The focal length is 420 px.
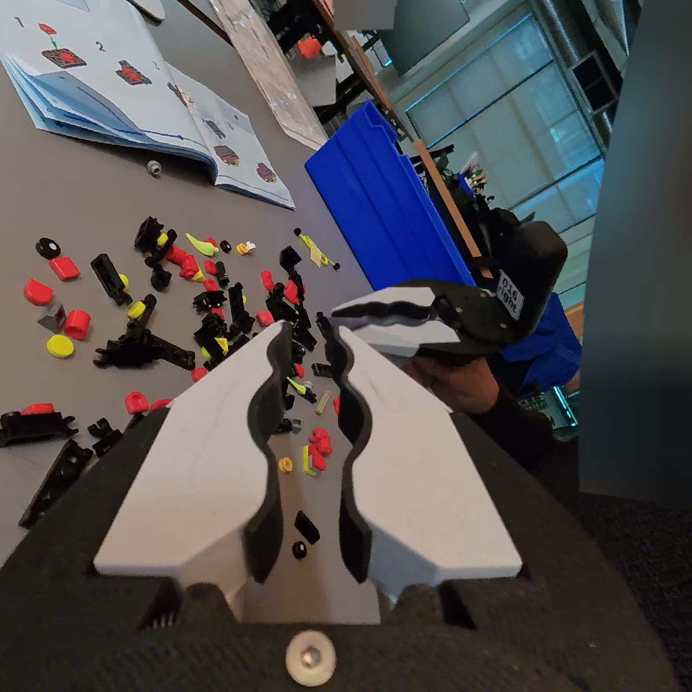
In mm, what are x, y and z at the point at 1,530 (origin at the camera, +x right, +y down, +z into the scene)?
(-92, 49, 103)

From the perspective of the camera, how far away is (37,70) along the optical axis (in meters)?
0.19

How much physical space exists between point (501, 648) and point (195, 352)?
0.18 meters

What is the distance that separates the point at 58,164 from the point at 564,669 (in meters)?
0.24

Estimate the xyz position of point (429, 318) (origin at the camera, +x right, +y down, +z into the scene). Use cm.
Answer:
(7.7, -2.5, 41.1)

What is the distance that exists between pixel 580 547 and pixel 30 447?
0.14 meters

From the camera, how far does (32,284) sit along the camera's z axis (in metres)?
0.14

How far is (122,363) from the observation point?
0.521 ft

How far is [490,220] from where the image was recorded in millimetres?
1798

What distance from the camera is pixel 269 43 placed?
0.70m

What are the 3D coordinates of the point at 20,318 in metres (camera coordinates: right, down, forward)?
(-0.111, -0.009, 0.135)

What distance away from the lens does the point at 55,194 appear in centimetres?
17.4

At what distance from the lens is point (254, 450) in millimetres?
82

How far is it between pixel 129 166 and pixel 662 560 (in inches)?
14.08

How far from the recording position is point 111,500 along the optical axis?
70 millimetres

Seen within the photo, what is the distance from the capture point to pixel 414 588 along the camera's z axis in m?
0.06
